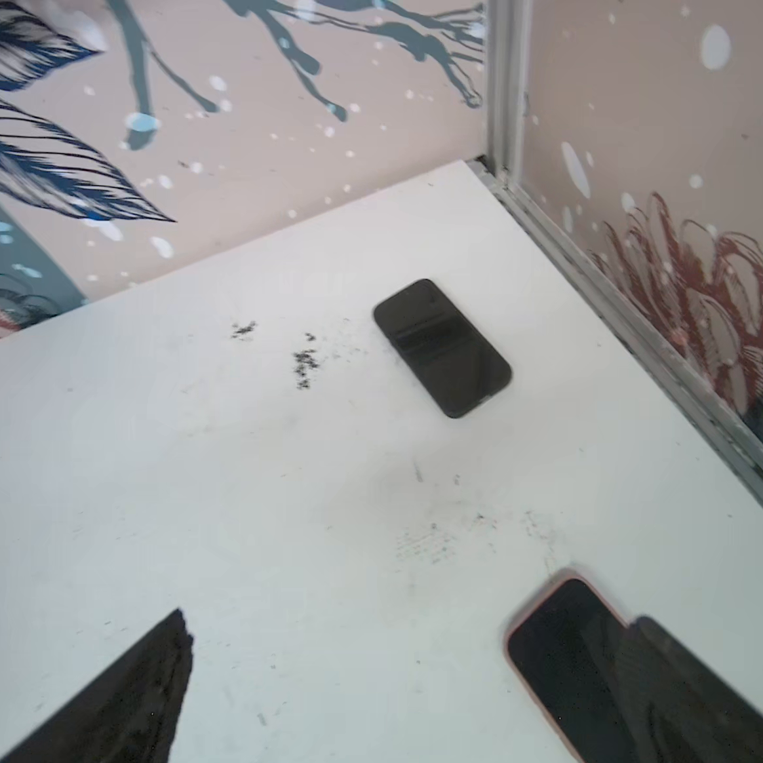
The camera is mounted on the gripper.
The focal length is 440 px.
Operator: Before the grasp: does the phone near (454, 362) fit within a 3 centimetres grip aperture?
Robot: No.
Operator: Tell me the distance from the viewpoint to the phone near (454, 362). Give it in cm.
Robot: 41 centimetres from the camera.
